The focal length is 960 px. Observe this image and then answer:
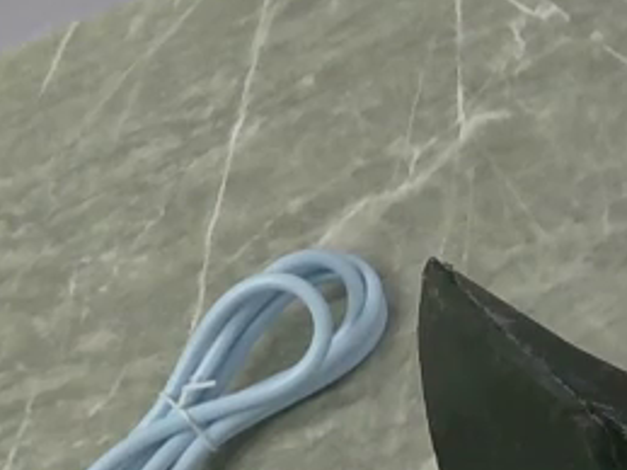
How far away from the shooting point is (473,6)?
481 millimetres

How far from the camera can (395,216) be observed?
42.5 centimetres

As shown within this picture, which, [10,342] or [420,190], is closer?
[420,190]

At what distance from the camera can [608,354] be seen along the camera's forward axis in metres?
0.356

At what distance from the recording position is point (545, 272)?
38.3cm

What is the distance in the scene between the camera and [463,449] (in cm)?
12.8

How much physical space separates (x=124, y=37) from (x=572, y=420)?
1.718ft

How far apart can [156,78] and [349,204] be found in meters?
0.167

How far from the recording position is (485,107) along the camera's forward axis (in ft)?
1.447

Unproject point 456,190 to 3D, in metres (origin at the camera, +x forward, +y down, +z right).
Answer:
(0.421, -0.020, 0.061)

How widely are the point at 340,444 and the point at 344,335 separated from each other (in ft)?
0.135

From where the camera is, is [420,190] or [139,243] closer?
[420,190]

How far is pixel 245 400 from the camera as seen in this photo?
36.6 cm

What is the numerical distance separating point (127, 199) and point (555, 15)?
0.231 meters

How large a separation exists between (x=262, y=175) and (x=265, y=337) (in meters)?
0.092

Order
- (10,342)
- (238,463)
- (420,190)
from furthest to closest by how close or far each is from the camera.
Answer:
(10,342)
(420,190)
(238,463)

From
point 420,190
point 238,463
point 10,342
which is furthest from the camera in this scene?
point 10,342

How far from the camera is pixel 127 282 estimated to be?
0.459 m

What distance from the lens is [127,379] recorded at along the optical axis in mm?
426

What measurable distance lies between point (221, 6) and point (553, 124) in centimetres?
22.5

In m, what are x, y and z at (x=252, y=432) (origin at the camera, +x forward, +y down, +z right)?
(0.388, 0.079, -0.025)

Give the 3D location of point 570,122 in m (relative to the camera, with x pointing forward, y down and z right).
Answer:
(0.420, -0.049, 0.109)
